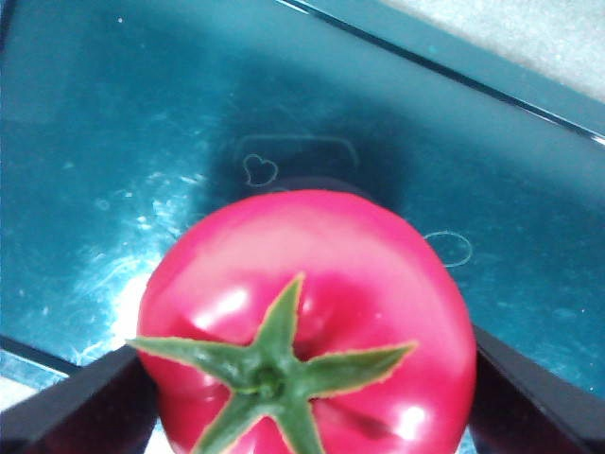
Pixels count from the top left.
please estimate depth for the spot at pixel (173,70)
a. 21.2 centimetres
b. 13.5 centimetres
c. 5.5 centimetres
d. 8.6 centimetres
b. 13.5 centimetres
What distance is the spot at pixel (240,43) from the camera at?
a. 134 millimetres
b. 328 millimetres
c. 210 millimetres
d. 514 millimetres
a. 134 millimetres
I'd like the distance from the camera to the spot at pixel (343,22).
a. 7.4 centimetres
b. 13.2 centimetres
b. 13.2 centimetres
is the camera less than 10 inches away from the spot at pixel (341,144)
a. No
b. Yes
b. Yes
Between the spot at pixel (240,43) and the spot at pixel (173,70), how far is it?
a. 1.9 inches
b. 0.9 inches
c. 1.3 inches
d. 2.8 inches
b. 0.9 inches
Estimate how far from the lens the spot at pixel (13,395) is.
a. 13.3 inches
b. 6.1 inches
b. 6.1 inches
